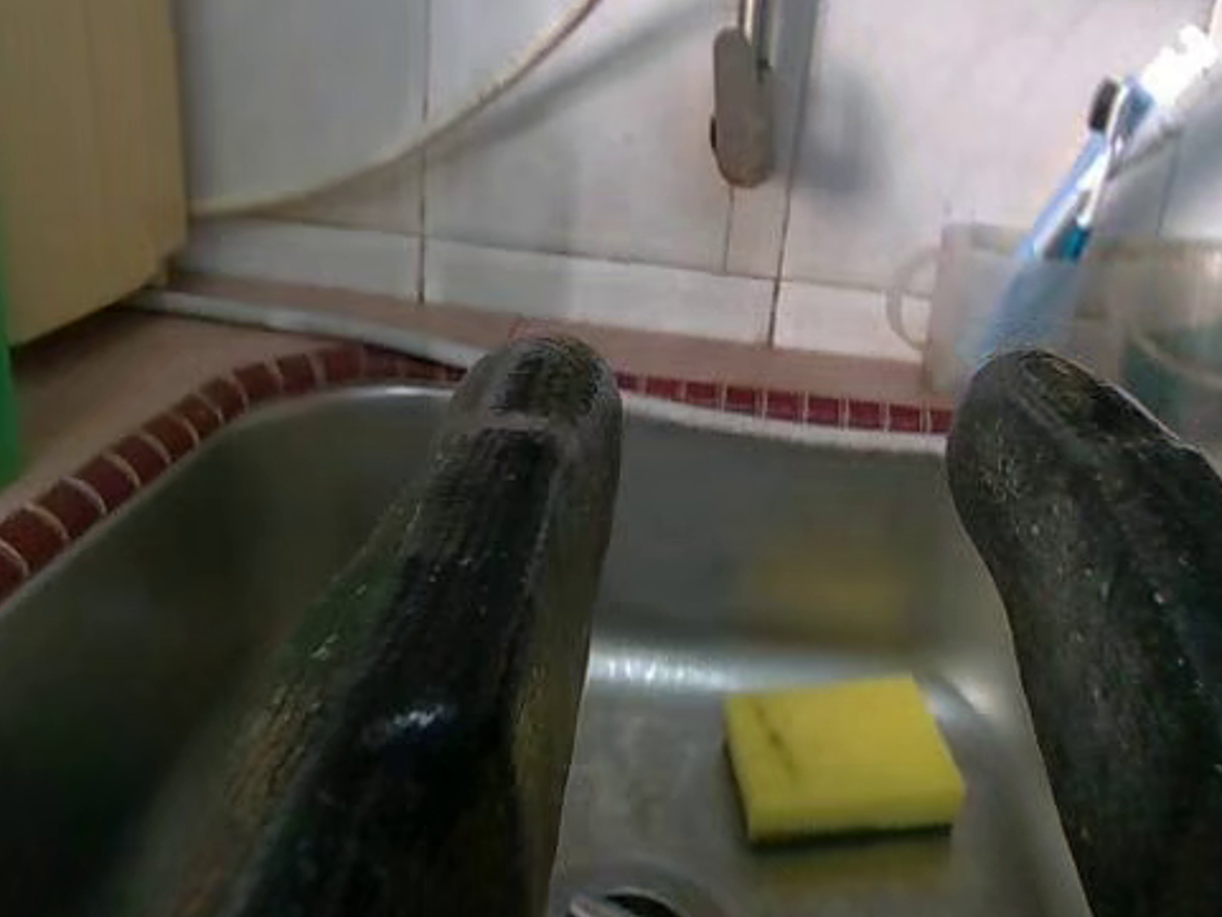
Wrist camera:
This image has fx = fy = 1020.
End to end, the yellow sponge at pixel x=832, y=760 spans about 9 cm.
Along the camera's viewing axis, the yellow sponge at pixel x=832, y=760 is 44 cm out.
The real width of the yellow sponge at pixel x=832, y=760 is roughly 7 cm.
